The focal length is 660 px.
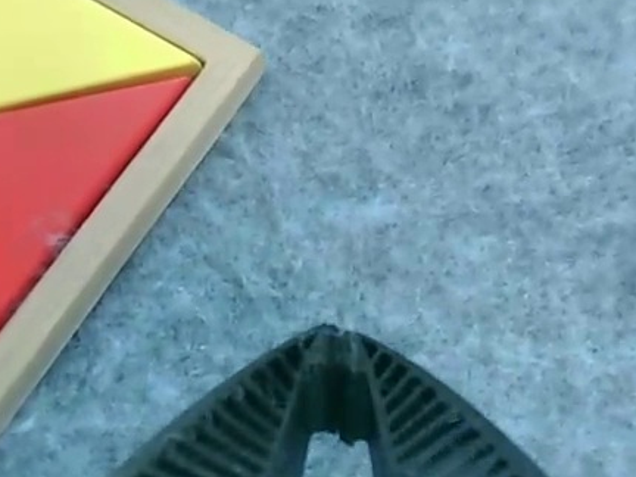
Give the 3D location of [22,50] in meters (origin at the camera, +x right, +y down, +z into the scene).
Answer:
(-0.072, -0.046, 0.170)

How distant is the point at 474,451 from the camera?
0.09 metres

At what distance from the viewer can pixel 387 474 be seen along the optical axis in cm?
9.2

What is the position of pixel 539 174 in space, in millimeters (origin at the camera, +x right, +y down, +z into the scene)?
(53, -15, 156)

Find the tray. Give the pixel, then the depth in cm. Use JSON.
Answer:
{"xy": [212, 103], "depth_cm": 16.2}

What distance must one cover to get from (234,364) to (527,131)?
3.51 inches

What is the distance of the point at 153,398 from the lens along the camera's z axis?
153 millimetres

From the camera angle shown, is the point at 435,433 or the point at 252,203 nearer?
the point at 435,433

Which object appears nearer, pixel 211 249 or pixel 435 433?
pixel 435 433

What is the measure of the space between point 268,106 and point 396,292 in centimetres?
5.8

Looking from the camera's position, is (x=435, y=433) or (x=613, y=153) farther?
(x=613, y=153)

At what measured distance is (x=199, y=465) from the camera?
0.09 meters

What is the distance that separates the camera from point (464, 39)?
6.62 inches

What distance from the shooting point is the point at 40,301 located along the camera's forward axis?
0.503 ft

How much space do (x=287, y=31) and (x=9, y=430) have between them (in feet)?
0.38

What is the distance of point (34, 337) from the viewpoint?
0.15 metres

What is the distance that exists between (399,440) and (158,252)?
0.09 m

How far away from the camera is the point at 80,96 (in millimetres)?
165
